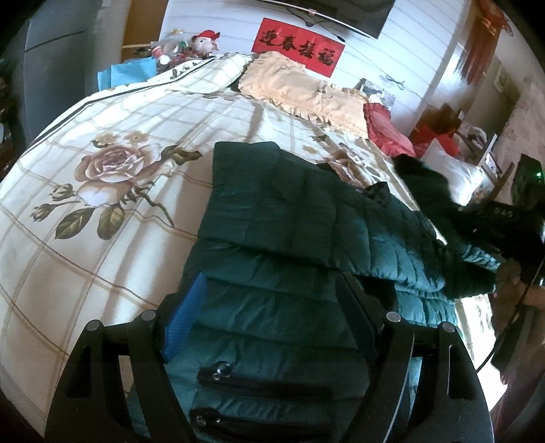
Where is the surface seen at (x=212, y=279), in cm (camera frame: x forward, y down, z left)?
(18.1, 5.1, 5.2)

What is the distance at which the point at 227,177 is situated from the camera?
0.250 meters

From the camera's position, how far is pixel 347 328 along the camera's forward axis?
0.582ft

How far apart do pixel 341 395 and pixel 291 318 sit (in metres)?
0.090

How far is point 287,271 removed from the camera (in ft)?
0.680

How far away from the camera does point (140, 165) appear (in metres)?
0.289

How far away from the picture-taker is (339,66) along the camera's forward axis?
36.24 inches

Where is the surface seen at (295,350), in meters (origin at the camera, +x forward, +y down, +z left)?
(0.156, 0.109, -0.022)

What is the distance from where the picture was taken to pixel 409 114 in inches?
39.68

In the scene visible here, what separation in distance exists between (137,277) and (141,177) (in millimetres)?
167

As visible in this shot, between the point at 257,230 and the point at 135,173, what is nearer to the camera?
the point at 257,230

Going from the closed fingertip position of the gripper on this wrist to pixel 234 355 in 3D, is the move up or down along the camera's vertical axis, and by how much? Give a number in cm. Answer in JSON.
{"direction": "down", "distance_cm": 7.1}

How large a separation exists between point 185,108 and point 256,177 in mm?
392

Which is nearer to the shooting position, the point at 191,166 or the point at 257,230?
the point at 257,230

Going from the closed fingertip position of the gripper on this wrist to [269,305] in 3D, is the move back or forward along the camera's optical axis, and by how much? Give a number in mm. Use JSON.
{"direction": "forward", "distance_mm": 47}

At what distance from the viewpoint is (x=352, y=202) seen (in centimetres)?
28.5

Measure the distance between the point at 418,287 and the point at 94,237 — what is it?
0.438 m

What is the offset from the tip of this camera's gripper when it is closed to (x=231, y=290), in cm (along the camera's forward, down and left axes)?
(4.8, 2.5, 3.4)

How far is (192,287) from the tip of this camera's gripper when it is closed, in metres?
0.052

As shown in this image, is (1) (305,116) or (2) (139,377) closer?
(2) (139,377)

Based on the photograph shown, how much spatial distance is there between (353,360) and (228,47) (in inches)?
54.39

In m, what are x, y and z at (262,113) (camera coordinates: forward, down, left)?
(0.540, -0.312, 0.020)

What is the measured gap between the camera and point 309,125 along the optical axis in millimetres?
605

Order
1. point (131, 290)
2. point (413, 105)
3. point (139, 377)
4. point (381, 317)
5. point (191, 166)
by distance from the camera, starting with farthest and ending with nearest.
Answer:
point (413, 105) → point (191, 166) → point (131, 290) → point (381, 317) → point (139, 377)

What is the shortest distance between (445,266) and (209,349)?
41.4cm

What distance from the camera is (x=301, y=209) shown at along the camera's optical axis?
24.9 centimetres

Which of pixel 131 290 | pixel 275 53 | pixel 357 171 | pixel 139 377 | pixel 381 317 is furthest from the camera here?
pixel 275 53
